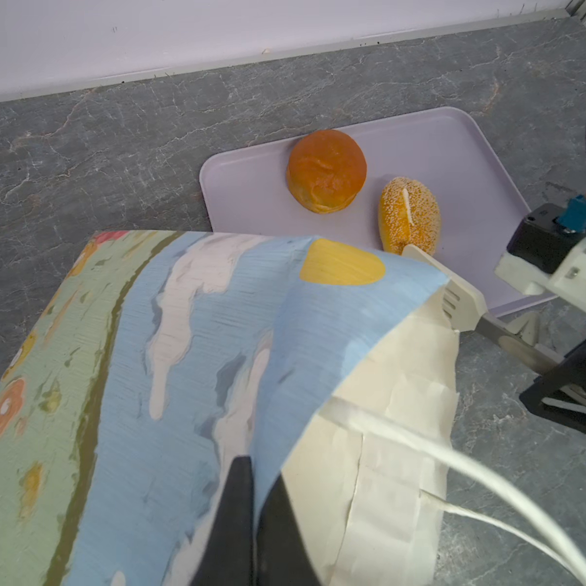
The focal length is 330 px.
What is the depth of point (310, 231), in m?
0.389
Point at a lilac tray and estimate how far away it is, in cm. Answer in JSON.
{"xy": [431, 147], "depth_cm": 43.7}
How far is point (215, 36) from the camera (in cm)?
46.8
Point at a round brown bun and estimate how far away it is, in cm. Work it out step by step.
Location: (327, 167)
Endpoints: (293, 148), (357, 193)
Apparent span = sqrt((357 - 293)^2 + (193 - 148)^2) = 78 px
Real span: about 8.8 cm
Distance from the camera = focal length * real span / apparent span = 330 * 8.8 / 78 = 37.2 cm
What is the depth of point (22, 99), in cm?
44.0
